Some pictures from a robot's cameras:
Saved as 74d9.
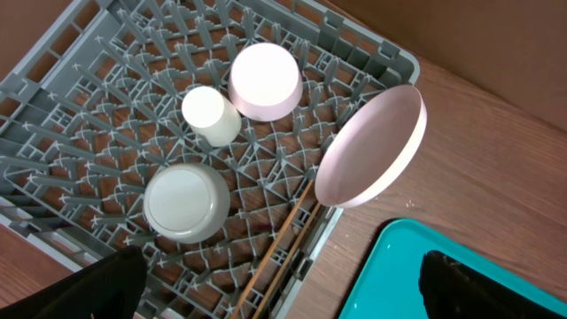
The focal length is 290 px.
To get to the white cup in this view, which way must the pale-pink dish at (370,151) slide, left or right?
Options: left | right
left
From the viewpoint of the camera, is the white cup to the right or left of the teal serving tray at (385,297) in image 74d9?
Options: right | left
left
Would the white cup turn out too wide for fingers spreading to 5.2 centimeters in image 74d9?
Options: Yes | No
Yes
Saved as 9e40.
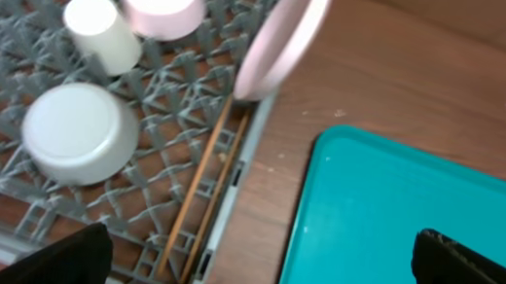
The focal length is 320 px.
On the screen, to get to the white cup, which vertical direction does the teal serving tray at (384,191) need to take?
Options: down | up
up
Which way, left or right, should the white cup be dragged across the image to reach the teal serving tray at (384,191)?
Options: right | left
right
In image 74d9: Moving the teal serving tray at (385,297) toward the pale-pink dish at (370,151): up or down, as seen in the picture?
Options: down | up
up
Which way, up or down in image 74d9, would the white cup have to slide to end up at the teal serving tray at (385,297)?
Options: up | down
down
